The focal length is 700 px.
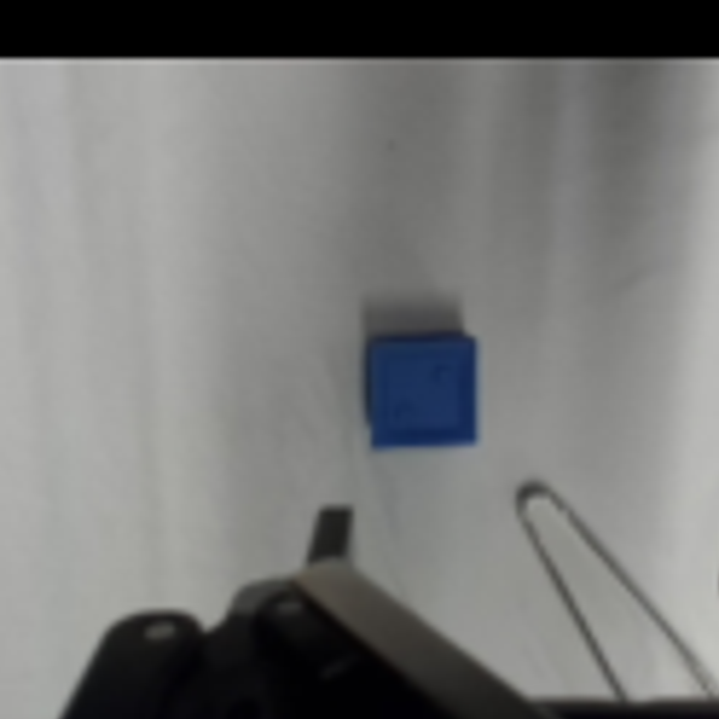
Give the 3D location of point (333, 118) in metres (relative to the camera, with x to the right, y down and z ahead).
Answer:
(-0.013, -0.130, 0.397)

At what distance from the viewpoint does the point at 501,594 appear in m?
0.425

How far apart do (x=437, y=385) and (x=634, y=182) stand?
166mm

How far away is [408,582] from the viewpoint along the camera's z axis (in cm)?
42.3

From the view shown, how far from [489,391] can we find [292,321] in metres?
0.122

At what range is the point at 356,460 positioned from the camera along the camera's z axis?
0.416m

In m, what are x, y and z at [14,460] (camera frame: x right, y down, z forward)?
(-0.199, 0.060, 0.415)

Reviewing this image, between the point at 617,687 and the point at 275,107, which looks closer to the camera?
the point at 275,107

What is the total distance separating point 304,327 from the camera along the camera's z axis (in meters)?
0.408

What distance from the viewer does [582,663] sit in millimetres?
430

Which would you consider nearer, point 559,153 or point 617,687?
point 559,153

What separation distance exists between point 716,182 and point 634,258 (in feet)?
0.202

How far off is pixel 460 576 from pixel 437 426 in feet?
0.384

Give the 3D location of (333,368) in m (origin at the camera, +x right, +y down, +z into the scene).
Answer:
(-0.015, 0.006, 0.410)

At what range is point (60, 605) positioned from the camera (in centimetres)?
42.5

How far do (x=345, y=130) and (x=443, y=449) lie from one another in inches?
7.40

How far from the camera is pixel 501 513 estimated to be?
419 mm

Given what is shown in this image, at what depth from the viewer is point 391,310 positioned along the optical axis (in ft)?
1.336

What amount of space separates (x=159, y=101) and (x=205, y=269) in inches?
3.52

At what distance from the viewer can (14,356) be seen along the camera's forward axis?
40.9 centimetres
